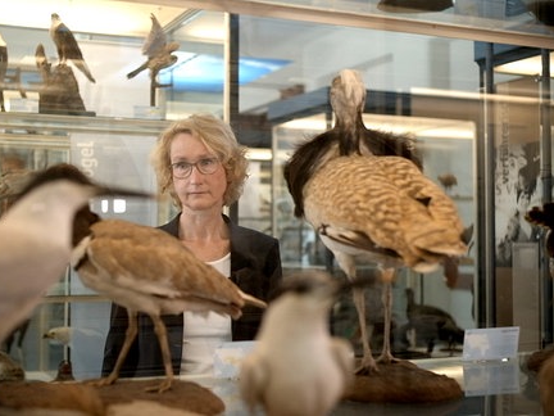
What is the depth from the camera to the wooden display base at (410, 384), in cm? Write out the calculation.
Edge pixels: (345, 392), (463, 391)
True size across the line of sight ~ 19.9 cm
Size in the image = sqrt((463 - 345)**2 + (392 - 391)**2) = 118 px
Focal length ~ 800 px
Depth = focal length * true size / size in the image = 800 * 19.9 / 118 = 134.9 cm
